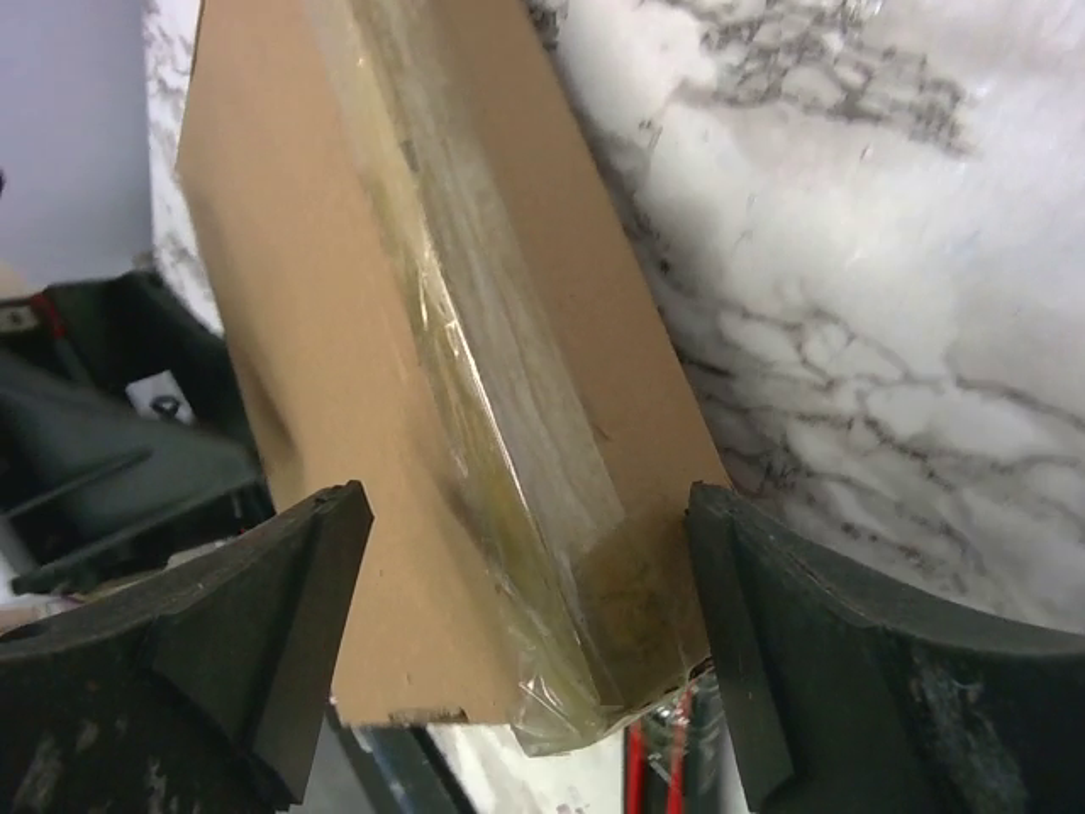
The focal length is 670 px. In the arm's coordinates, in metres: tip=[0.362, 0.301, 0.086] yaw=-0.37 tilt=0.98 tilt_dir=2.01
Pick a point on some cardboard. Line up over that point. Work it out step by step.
Cardboard: at (336, 390)
Where the gripper would land: (521, 499)
Gap right in the picture ≈ -0.081 m
Gap up in the picture ≈ 0.013 m
Picture right, in the arm's axes = (cos(yaw), sin(yaw)) = (cos(-0.37), sin(-0.37)) = (0.932, -0.362)
Picture up, in the arm's axes = (-sin(yaw), cos(yaw)) = (0.362, 0.932)
Move = gap right × picture right + gap up × picture up = -0.081 × (0.932, -0.362) + 0.013 × (0.362, 0.932) = (-0.071, 0.041) m
Target = tip + move = (0.362, 0.301) + (-0.071, 0.041) = (0.291, 0.342) m
Length of the move = √((-0.071)² + 0.041²) = 0.082 m
Lined up to begin with (within 0.02 m)? 0.082 ≥ 0.02, so no
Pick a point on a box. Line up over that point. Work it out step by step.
Box: at (446, 338)
Where the gripper would land: (521, 499)
Gap right in the picture ≈ -0.012 m
Gap up in the picture ≈ 0.036 m
Picture right, in the arm's axes = (cos(yaw), sin(yaw)) = (cos(-0.37), sin(-0.37)) = (0.932, -0.362)
Picture up, in the arm's axes = (-sin(yaw), cos(yaw)) = (0.362, 0.932)
Move = gap right × picture right + gap up × picture up = -0.012 × (0.932, -0.362) + 0.036 × (0.362, 0.932) = (0.002, 0.038) m
Target = tip + move = (0.362, 0.301) + (0.002, 0.038) = (0.364, 0.339) m
Length of the move = √(0.002² + 0.038²) = 0.038 m
Lined up to begin with (within 0.02 m)? 0.038 ≥ 0.02, so no
